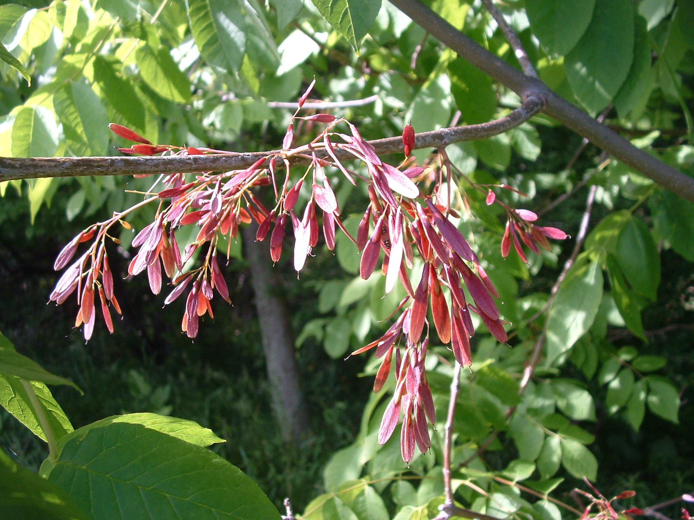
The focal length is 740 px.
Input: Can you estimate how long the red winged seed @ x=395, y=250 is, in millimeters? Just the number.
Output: 31
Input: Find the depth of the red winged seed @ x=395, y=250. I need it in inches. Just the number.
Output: 10.8
